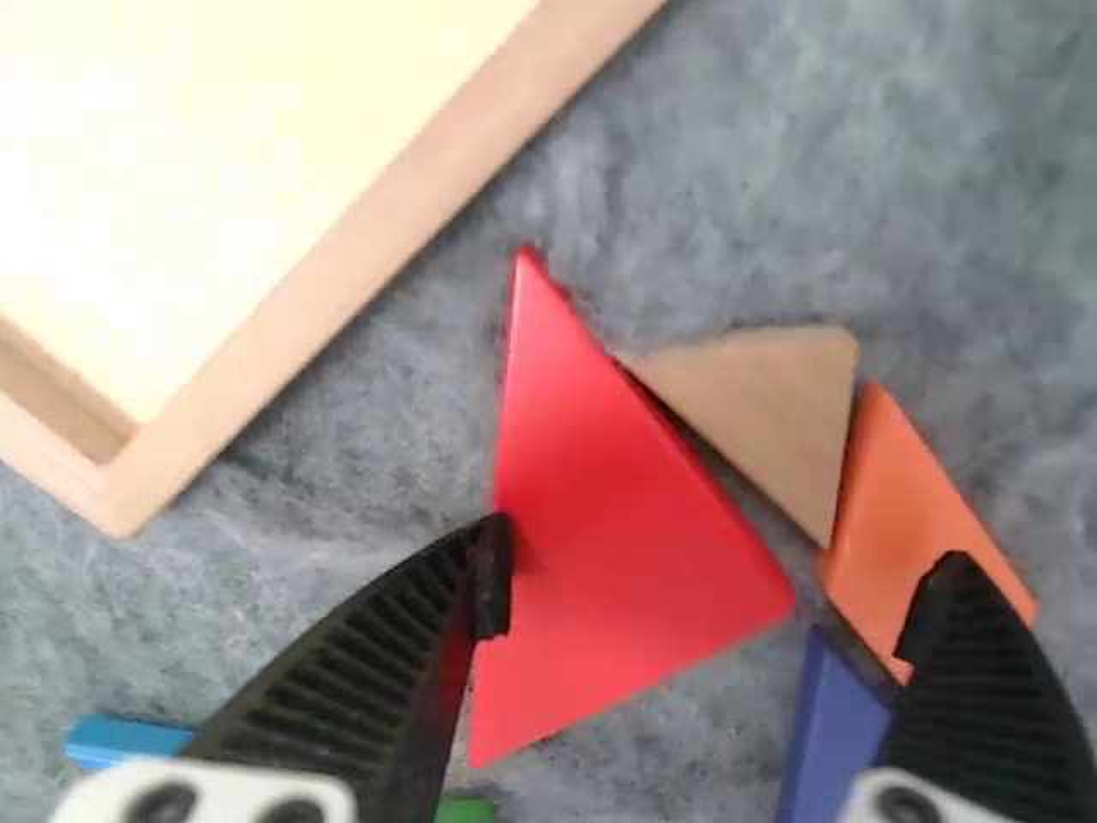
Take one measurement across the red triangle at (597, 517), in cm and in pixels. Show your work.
True size ≈ 3.9 cm
Edges: (497, 507), (755, 534)
Size in the image = √((755 − 497)² + (534 − 507)²) = 259 px
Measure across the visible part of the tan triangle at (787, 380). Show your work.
True size ≈ 2.4 cm
Edges: (722, 451), (837, 326)
Size in the image = √((837 − 722)² + (451 − 326)²) = 170 px
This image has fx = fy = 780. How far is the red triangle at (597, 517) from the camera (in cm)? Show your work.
Depth = focal length × true size ÷ size in the image = 780 × 3.9 ÷ 259 = 11.7 cm
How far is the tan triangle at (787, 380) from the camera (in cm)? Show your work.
Depth = focal length × true size ÷ size in the image = 780 × 2.4 ÷ 170 = 11.0 cm
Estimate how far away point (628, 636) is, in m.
0.13
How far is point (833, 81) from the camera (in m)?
0.10
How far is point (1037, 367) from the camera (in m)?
0.12
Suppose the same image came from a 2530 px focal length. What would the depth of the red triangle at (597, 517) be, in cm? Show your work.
Depth = focal length × true size ÷ size in the image = 2530 × 3.9 ÷ 259 = 38.1 cm
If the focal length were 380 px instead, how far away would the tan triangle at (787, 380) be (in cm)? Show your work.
Depth = focal length × true size ÷ size in the image = 380 × 2.4 ÷ 170 = 5.4 cm
